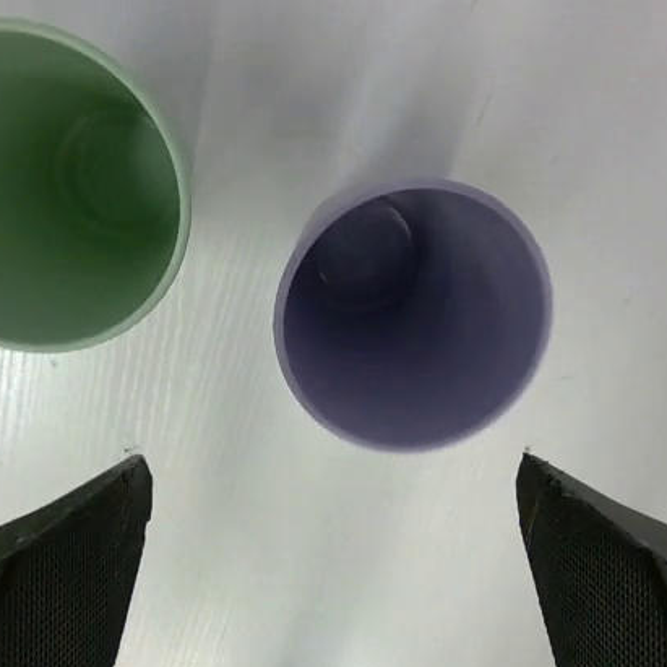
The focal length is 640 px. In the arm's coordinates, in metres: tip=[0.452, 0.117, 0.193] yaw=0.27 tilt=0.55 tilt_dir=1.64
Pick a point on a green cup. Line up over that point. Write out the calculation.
Green cup: at (21, 182)
Where the gripper would land: (309, 386)
Gap right in the image ≈ -0.107 m
Gap up in the image ≈ 0.061 m
Image right, in the arm's axes = (cos(yaw), sin(yaw)) = (cos(0.27), sin(0.27)) = (0.964, 0.267)
Image up, in the arm's axes = (-sin(yaw), cos(yaw)) = (-0.267, 0.964)
Move = gap right × image right + gap up × image up = -0.107 × (0.964, 0.267) + 0.061 × (-0.267, 0.964) = (-0.119, 0.030) m
Goal = tip + move = (0.452, 0.117) + (-0.119, 0.030) = (0.333, 0.147) m
Length of the move = √((-0.119)² + 0.030²) = 0.123 m
Already lined up (within 0.02 m)? 0.123 ≥ 0.02, so no
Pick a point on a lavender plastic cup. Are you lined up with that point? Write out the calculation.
Lavender plastic cup: at (411, 327)
Where the gripper would land: (309, 386)
Gap right in the image ≈ 0.054 m
Gap up in the image ≈ -0.004 m
Image right, in the arm's axes = (cos(yaw), sin(yaw)) = (cos(0.27), sin(0.27)) = (0.964, 0.267)
Image up, in the arm's axes = (-sin(yaw), cos(yaw)) = (-0.267, 0.964)
Move = gap right × image right + gap up × image up = 0.054 × (0.964, 0.267) + (-0.004) × (-0.267, 0.964) = (0.053, 0.011) m
Goal = tip + move = (0.452, 0.117) + (0.053, 0.011) = (0.505, 0.128) m
Length of the move = √(0.053² + 0.011²) = 0.054 m
Lined up (within 0.02 m)? 0.054 ≥ 0.02, so no
